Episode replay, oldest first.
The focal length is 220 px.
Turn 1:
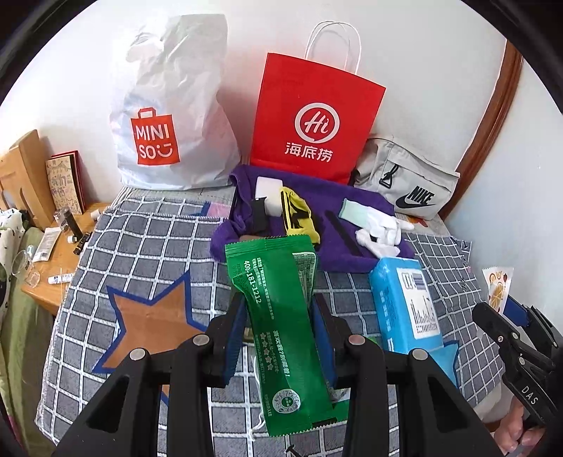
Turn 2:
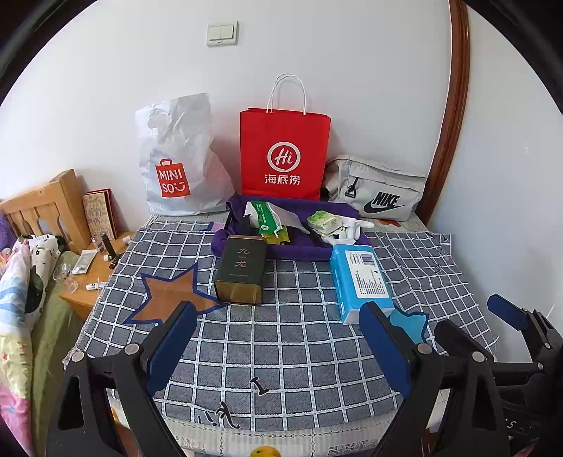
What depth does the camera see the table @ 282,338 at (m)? Approximately 0.333 m.
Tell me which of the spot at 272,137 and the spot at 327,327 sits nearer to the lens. The spot at 327,327.
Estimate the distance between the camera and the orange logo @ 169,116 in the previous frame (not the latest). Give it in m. Approximately 0.245 m.
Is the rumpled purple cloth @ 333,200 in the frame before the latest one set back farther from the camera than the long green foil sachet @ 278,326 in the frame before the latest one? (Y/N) Y.
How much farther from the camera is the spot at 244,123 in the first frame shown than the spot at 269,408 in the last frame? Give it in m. 0.205 m.
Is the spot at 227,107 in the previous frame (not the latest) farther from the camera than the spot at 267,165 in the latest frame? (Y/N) N.
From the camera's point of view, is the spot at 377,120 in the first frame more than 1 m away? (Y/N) N.
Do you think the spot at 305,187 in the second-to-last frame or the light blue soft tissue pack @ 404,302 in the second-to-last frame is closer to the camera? The light blue soft tissue pack @ 404,302 in the second-to-last frame.
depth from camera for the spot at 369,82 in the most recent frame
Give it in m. Approximately 0.491 m.
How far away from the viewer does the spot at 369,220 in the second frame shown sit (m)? Approximately 0.636 m.
